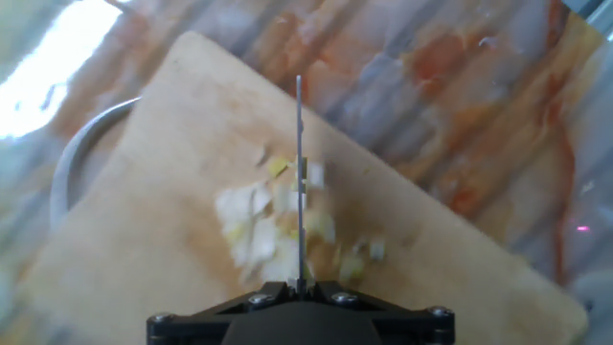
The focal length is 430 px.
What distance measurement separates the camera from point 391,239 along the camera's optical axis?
29.1 cm

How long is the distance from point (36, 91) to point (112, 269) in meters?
0.139

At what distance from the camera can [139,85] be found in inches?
12.12

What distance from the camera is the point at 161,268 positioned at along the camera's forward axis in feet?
0.991

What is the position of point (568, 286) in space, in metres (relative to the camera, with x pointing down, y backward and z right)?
(0.082, -0.304, 0.181)

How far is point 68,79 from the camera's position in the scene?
31.0cm

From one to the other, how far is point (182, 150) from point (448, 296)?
8.07 inches

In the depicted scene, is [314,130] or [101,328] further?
[101,328]

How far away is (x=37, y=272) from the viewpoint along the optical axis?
308 millimetres

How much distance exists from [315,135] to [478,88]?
0.380 feet

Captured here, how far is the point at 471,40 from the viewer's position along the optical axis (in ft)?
0.964

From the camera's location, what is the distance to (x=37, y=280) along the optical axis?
30.9cm

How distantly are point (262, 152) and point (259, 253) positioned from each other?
0.068m

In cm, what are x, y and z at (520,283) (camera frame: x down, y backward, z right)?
(7.7, -29.1, 14.1)

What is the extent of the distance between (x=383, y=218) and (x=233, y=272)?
10.9 centimetres

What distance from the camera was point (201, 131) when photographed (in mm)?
291

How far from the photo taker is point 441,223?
0.949ft

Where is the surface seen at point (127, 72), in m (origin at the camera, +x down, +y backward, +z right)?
(-0.068, -0.308, -0.128)

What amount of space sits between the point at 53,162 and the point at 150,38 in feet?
0.378
